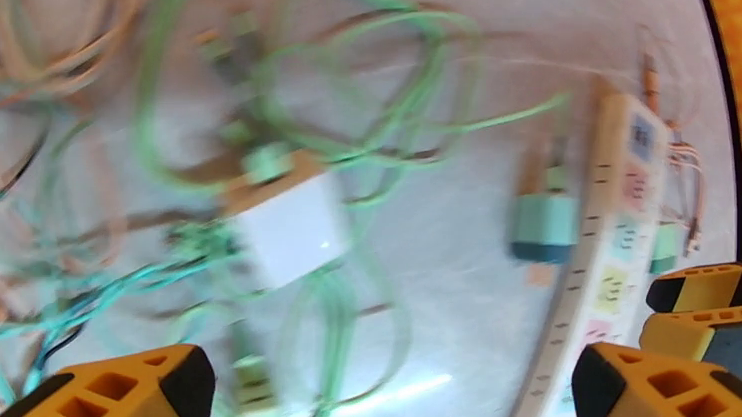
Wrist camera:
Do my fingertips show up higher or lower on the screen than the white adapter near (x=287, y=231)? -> The fingertips are lower in the picture.
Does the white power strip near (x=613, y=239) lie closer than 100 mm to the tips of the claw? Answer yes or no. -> No
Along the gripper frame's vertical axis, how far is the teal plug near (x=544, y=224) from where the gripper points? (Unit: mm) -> The gripper's vertical error to the teal plug near (x=544, y=224), expressed in its own frame, is 69 mm down.
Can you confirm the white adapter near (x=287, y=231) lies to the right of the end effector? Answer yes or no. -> No
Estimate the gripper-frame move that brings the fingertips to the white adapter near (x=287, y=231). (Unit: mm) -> In the end effector's own frame, reaching the white adapter near (x=287, y=231) takes a move of 46 mm to the left, 30 mm down and 92 mm forward.
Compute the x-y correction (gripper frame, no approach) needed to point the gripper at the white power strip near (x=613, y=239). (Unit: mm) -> The gripper should go 172 mm to the right and 98 mm down.
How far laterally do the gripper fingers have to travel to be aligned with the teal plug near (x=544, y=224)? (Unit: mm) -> I'd say 100 mm to the right.
